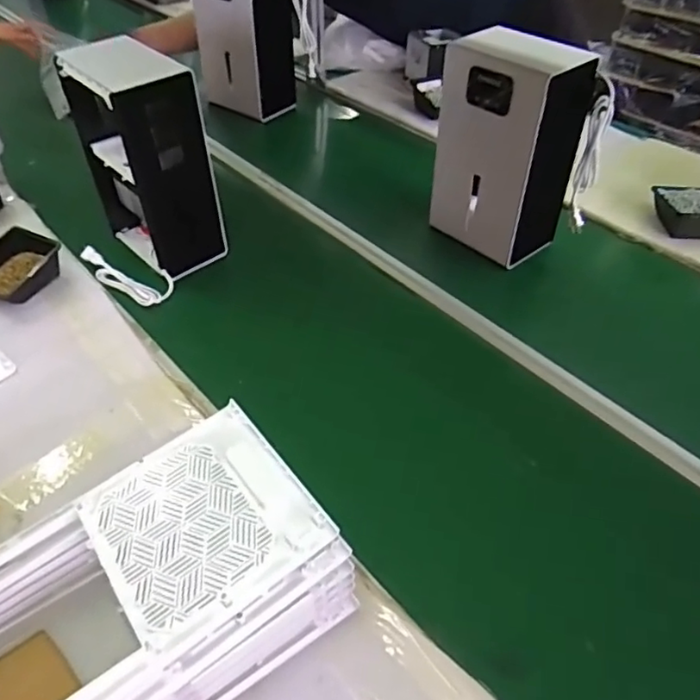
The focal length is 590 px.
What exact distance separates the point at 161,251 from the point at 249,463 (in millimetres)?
594

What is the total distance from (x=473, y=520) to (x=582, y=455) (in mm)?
197

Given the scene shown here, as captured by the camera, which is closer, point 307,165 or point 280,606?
point 280,606

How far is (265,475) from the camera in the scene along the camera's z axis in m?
0.60

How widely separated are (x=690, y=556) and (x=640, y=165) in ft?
2.85

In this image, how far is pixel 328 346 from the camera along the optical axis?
1.09 metres

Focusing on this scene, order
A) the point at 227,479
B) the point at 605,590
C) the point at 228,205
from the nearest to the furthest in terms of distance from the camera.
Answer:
the point at 227,479 → the point at 605,590 → the point at 228,205

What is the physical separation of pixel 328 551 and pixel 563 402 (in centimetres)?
45.9

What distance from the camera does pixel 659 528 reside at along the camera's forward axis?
672mm

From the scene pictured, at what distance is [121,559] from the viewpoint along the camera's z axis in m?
0.55

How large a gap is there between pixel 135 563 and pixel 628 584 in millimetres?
542

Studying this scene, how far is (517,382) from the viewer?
3.040 feet

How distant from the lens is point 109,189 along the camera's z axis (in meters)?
1.13

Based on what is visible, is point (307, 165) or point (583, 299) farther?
point (307, 165)

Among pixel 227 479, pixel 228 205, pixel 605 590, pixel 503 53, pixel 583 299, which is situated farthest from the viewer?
pixel 583 299

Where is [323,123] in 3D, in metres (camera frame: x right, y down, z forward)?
(-0.079, -0.676, 1.777)

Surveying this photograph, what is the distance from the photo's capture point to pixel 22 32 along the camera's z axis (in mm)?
1689

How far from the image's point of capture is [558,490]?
2.656ft

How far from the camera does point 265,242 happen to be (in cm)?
113.3

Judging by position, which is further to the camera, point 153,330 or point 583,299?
point 583,299

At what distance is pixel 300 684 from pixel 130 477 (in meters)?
0.28

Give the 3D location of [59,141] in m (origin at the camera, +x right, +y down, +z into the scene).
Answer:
(-0.731, -0.525, 1.499)

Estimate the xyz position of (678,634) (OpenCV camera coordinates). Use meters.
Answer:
(0.344, 0.298, 0.624)
